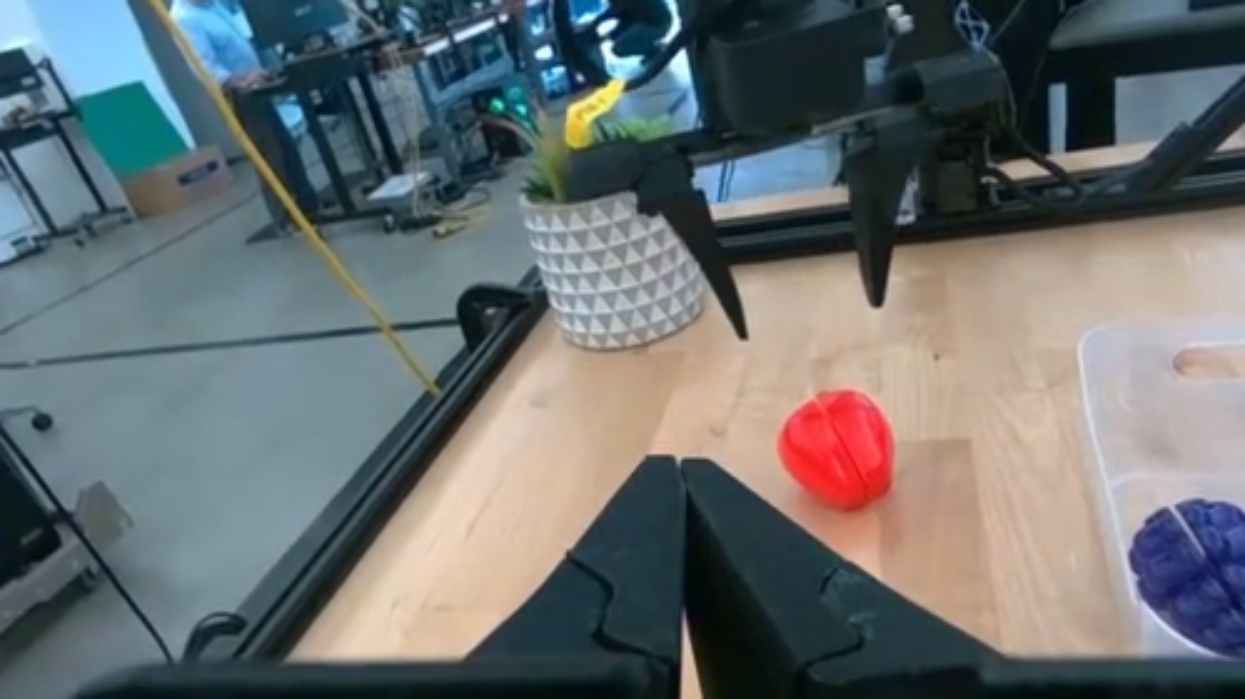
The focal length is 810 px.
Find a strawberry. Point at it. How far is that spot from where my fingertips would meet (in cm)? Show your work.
Where the fingertips would meet: pixel (687, 500), depth: about 11.0 cm
Strawberry: pixel (837, 445), depth: about 40.7 cm
Forward = object depth - fingertip depth = 40.7 - 11.0 = 29.7 cm
Right of the fingertips: about 10.3 cm
Down from the fingertips: about 2.4 cm
Total distance = sqrt(forward^2 + right^2 + down^2) = sqrt(29.7^2 + 10.3^2 + 2.4^2) = 31.5 cm
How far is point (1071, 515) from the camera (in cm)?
38.0
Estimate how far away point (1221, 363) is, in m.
0.448
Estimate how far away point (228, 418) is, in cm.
278.4
